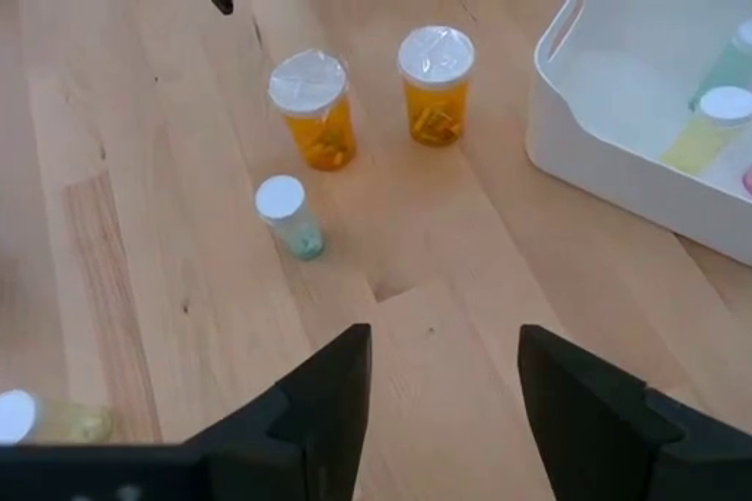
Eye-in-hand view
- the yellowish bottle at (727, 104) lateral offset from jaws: Right 6.4 inches
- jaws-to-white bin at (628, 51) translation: Right 6.1 inches, up 3.2 inches, forward 11.3 inches
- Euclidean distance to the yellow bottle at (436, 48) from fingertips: 8.9 inches
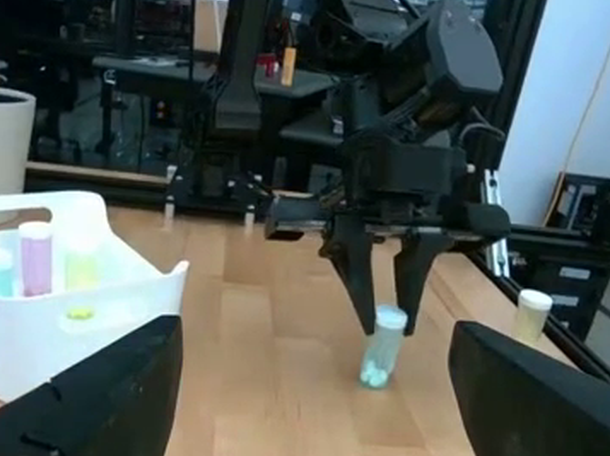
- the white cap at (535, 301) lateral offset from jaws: Right 8.6 inches
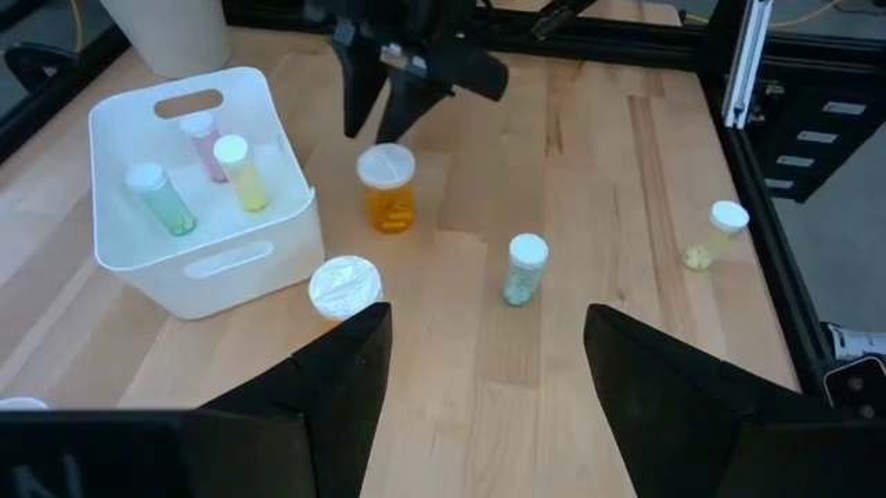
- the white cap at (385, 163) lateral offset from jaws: Left 2.4 inches
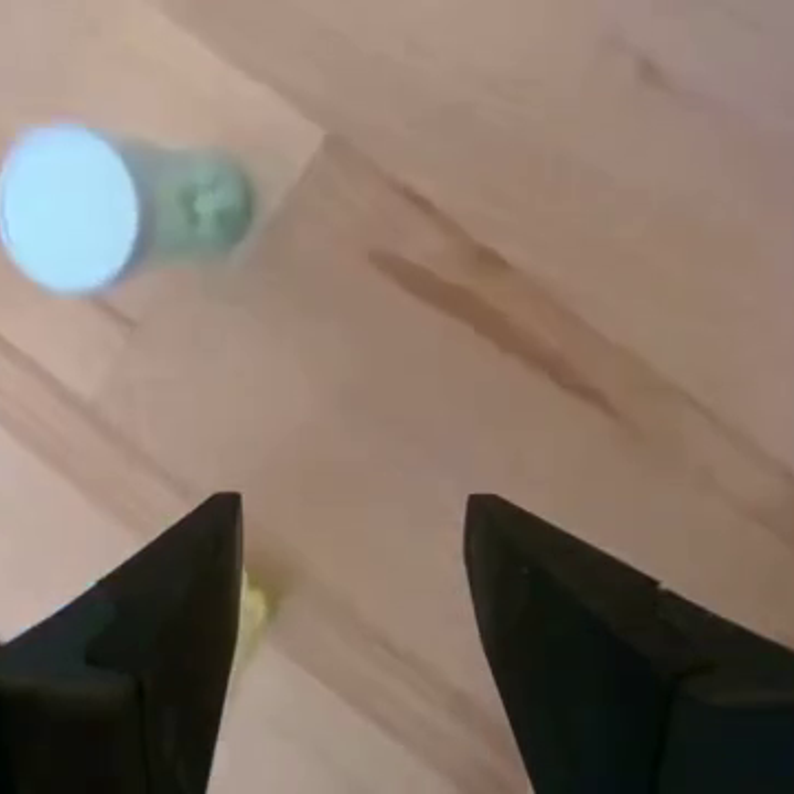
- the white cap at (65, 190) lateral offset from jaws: Left 1.9 inches
